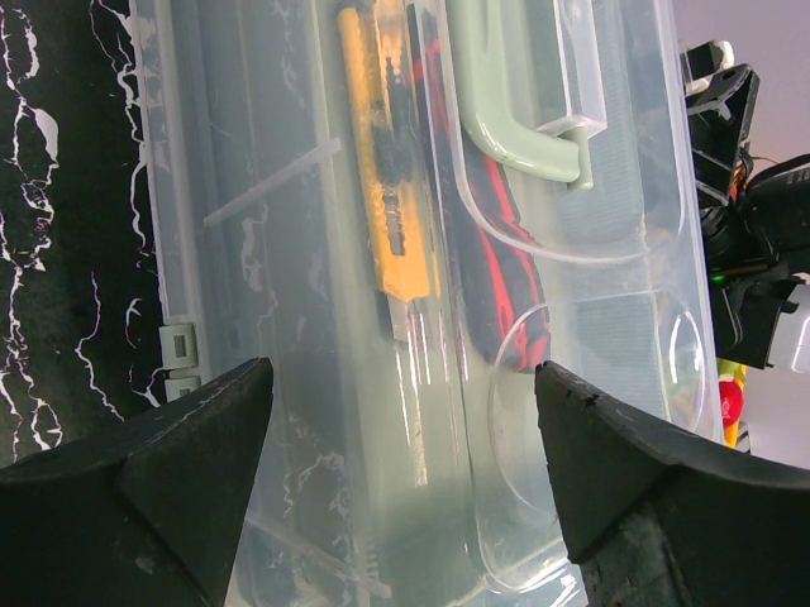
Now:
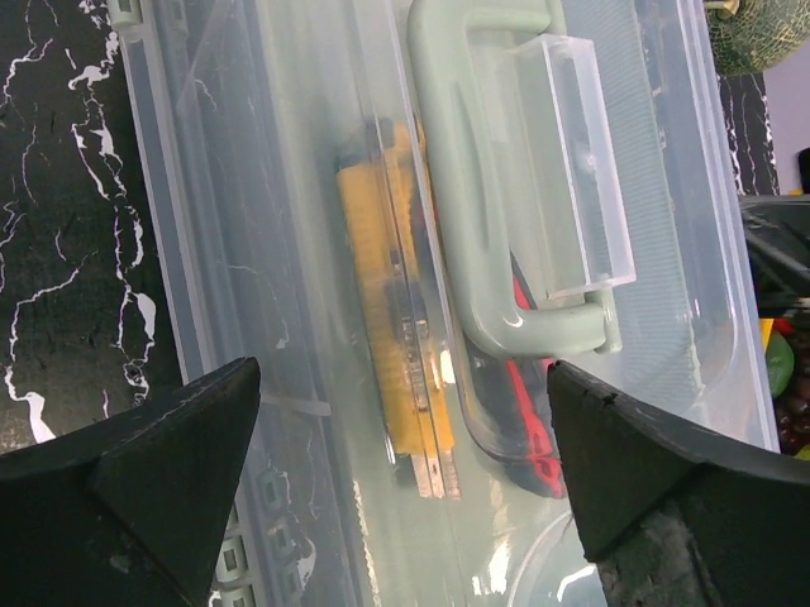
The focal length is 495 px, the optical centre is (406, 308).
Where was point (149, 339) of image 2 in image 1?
[53, 160]
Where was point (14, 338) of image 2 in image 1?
out of view
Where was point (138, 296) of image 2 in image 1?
[36, 111]
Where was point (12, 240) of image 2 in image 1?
out of view
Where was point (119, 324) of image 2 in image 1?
[14, 138]
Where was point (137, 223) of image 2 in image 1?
[28, 29]
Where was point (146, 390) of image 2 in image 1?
[51, 214]
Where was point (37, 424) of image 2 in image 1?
out of view
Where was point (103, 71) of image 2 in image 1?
out of view
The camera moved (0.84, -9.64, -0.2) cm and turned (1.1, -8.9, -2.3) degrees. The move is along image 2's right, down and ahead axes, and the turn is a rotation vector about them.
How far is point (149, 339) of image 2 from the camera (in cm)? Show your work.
In image 1: (53, 160)
Lens distortion: small
Without the rotation = (53, 160) rotated by (-1.1, 8.9, 2.3) degrees = (165, 172)
Shift in y = 172 - 339 = -167 px
Pixels from centre = 172 - 308 = -136 px
Depth = (focal length · move down - pixels from centre · move ahead) / shift = (495 · (-9.64) - (-136) · (-0.2)) / (-167) = (-4771.8 - 27.2) / (-167) = -4799 / (-167) = 28.7 cm
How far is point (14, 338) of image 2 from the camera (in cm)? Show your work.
In image 1: out of view, so can't triangulate
Depth ≈ 25.3 cm
